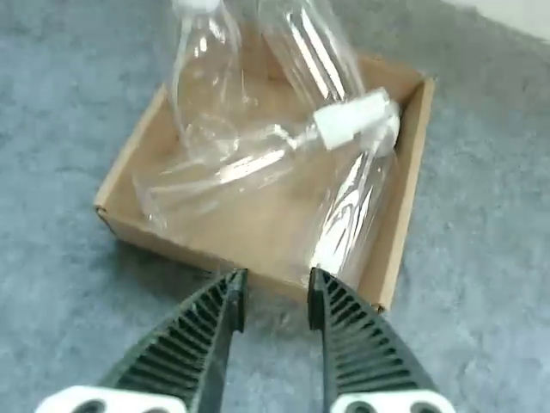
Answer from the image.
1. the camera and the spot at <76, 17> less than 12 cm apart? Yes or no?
No
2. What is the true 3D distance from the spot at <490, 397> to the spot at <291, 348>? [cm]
I'd say 11.0 cm.
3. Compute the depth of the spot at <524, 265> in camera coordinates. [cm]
Its depth is about 24.5 cm.
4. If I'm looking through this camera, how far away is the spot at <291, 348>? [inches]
Looks like 8.3 in.
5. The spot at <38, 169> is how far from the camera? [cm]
Roughly 24.1 cm.
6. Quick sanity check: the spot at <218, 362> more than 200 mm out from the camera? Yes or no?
No
